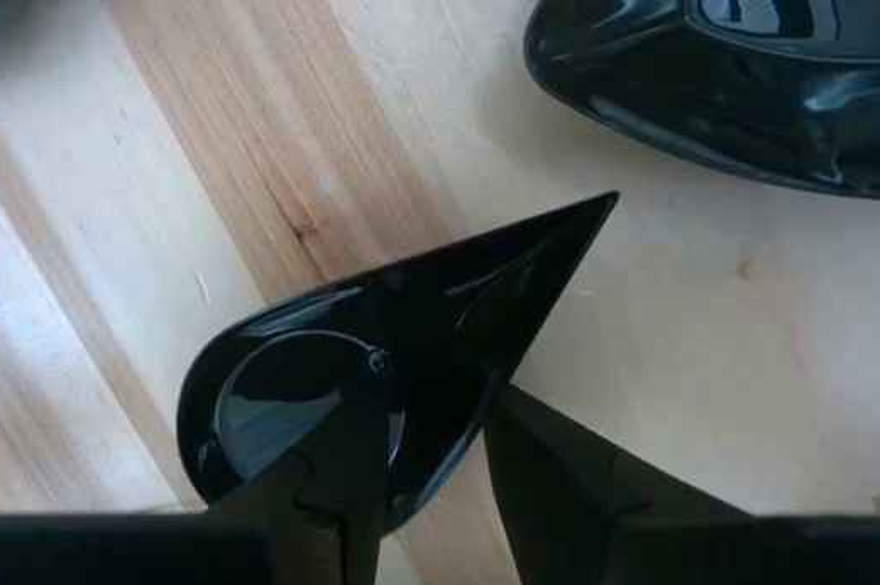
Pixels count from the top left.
**What's the range from the camera to the teardrop plate at (351, 389)? A rough figure will do. Say it as you would aloud.**
ten centimetres

